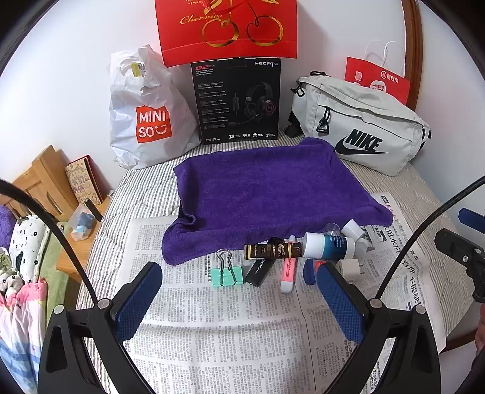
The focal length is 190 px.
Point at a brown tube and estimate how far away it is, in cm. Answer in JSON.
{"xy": [272, 250], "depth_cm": 24.7}
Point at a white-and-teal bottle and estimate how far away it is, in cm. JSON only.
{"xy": [328, 245], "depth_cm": 23.1}
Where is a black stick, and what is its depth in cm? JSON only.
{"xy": [258, 271], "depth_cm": 24.0}
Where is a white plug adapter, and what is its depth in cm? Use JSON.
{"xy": [348, 268], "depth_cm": 21.3}
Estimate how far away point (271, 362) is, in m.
0.16
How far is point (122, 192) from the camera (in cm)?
38.7
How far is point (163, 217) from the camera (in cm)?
32.3
